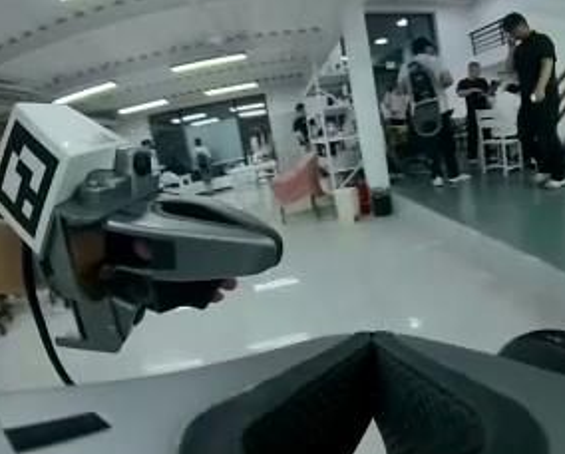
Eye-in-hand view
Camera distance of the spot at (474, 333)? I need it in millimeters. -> 1326 mm
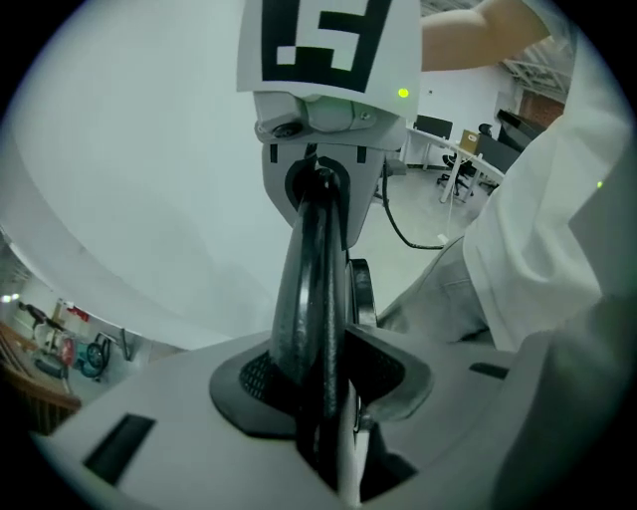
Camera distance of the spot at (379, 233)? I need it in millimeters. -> 1423 mm
